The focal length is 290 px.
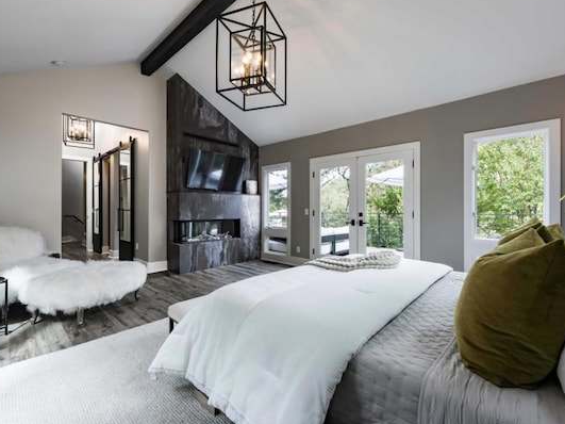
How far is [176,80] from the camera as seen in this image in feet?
16.6

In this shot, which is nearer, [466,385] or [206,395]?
[466,385]

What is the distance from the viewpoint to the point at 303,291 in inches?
57.4

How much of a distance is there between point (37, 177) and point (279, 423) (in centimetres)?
444

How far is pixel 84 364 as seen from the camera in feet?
6.77

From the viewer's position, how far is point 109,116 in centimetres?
448

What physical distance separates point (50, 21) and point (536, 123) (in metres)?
4.98

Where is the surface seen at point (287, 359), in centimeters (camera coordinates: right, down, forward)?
(2, 57, 111)

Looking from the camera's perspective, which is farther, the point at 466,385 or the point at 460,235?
the point at 460,235

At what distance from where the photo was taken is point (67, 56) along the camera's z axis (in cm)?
350

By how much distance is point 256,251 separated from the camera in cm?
618

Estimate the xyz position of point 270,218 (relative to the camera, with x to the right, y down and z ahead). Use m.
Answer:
(-0.24, 0.15, 6.22)

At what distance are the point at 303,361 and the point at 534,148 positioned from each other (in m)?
3.78

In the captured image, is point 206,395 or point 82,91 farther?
point 82,91

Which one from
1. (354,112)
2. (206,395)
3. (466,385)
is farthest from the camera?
(354,112)

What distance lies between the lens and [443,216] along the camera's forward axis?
12.4ft

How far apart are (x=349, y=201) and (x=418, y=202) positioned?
1.13 meters

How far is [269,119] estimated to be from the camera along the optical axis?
5.31 meters

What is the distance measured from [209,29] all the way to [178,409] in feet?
14.0

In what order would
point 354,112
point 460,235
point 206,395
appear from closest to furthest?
point 206,395, point 460,235, point 354,112

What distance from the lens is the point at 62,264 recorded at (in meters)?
3.17

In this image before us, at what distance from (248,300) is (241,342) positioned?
0.65 feet

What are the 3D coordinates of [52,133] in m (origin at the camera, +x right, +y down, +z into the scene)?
(-3.07, -1.05, 3.97)
